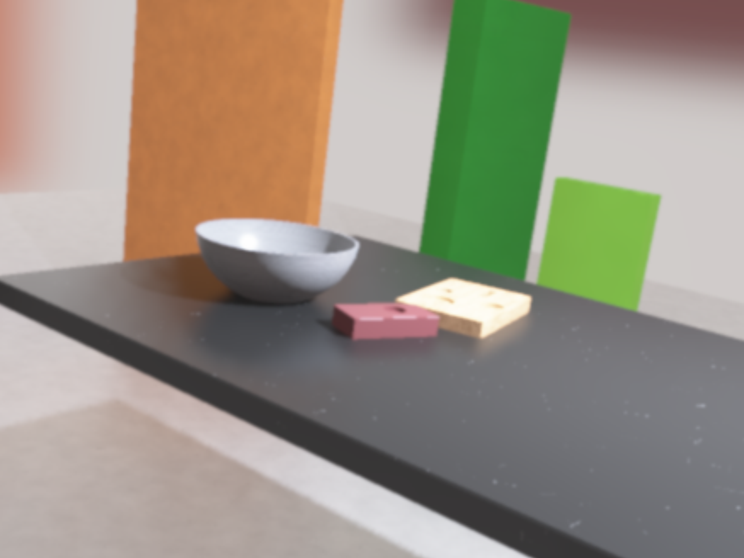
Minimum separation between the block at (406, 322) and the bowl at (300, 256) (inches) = 1.7
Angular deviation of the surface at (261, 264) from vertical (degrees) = 17
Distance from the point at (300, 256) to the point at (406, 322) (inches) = 5.4
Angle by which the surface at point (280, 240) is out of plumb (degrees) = 23
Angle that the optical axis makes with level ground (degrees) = 13
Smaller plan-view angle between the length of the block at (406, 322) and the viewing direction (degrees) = 61
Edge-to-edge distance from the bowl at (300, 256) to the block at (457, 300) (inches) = 2.7
